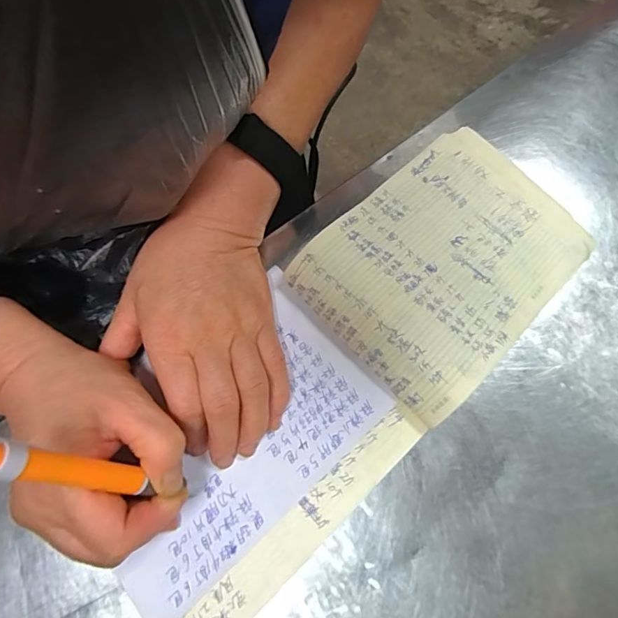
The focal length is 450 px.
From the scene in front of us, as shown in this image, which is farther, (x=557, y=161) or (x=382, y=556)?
(x=557, y=161)

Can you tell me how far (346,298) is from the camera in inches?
10.65

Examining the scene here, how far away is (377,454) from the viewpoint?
0.274m

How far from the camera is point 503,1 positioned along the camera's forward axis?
1.180 m

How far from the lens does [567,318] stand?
29.3cm

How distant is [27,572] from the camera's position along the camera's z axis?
0.269m

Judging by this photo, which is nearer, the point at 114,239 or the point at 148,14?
the point at 148,14

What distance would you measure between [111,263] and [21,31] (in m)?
0.166

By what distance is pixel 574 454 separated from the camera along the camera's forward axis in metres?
0.275

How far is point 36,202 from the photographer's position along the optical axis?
0.708ft

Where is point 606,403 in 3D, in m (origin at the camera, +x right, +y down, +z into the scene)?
(0.188, 0.059, 0.282)

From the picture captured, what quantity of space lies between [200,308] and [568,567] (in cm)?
25.2

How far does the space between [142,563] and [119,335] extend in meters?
0.125

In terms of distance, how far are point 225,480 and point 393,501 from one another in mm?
99

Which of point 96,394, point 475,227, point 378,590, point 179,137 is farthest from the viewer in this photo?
point 475,227

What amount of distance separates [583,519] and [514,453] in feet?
0.165

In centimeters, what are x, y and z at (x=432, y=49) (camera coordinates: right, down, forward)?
(34.1, -71.9, 115.9)

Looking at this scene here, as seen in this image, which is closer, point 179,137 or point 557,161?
point 179,137

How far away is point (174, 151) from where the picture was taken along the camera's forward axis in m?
0.214

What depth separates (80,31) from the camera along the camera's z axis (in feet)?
0.508

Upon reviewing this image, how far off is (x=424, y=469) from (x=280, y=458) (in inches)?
3.40

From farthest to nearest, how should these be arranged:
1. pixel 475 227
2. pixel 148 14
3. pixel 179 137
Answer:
pixel 475 227, pixel 179 137, pixel 148 14

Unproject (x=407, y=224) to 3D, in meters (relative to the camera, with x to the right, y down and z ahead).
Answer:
(0.065, -0.057, 0.290)
